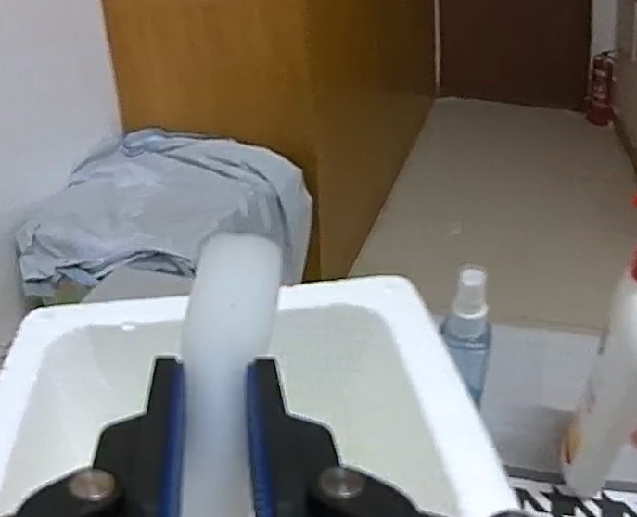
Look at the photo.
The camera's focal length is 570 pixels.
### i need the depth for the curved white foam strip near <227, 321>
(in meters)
0.13 m

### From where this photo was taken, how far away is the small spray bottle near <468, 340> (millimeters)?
340 mm

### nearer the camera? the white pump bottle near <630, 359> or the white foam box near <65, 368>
the white foam box

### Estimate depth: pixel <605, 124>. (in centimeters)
320 cm

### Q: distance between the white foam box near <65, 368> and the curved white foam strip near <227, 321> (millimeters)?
133 mm

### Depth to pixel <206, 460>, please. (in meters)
0.12 m

